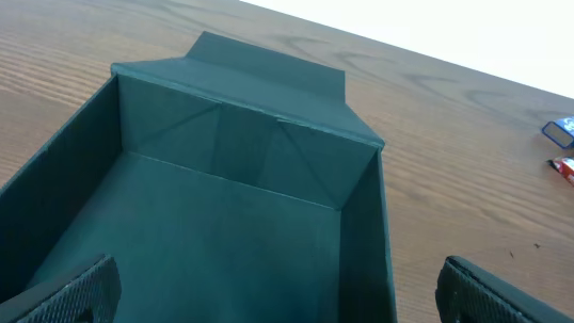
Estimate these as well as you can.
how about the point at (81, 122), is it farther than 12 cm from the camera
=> yes
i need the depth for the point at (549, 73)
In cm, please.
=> approx. 60.9 cm
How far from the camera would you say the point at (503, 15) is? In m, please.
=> approx. 0.554 m
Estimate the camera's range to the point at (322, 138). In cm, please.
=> approx. 25.2 cm
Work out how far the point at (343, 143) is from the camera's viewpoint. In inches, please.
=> approx. 10.0 in
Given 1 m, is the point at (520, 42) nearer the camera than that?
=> yes
